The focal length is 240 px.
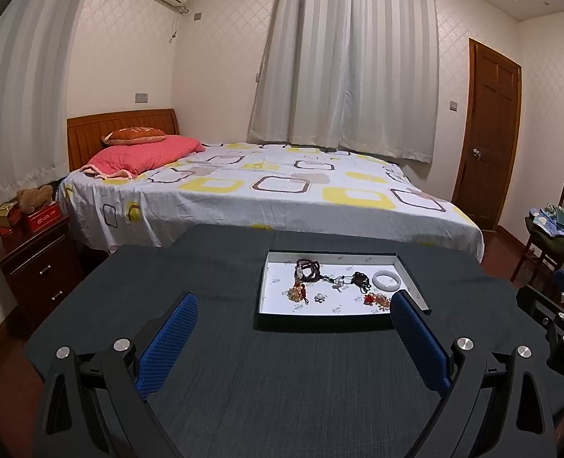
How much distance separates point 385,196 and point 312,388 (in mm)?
780

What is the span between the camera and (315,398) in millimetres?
275

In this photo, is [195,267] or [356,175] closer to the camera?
[195,267]

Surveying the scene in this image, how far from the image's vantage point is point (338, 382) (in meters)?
0.297

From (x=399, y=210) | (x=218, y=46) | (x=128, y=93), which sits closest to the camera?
(x=399, y=210)

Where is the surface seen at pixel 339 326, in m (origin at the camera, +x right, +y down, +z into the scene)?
(0.100, 0.171, 0.392)

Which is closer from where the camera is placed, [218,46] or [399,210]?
[399,210]

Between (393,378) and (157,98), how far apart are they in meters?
2.517

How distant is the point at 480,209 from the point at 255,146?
2.466m

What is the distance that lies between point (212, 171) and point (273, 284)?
0.833 meters

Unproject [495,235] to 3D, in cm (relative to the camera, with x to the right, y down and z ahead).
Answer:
(247.3, 8.3, 199.7)

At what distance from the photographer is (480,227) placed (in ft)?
6.831

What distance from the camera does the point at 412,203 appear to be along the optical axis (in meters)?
0.840

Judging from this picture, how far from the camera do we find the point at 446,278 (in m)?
0.533

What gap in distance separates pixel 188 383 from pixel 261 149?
5.700 feet

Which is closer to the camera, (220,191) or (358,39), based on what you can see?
(220,191)

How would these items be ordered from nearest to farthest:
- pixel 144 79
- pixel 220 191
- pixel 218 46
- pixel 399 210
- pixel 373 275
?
pixel 373 275 → pixel 399 210 → pixel 220 191 → pixel 144 79 → pixel 218 46

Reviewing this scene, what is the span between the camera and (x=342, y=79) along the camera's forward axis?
1700 mm

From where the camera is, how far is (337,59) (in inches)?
63.57

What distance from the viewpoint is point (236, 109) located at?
203.5 centimetres

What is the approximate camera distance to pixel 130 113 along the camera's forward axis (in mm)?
1485

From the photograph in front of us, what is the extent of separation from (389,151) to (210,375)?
6.837ft

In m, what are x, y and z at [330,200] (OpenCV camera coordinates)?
(0.162, -0.096, 0.801)
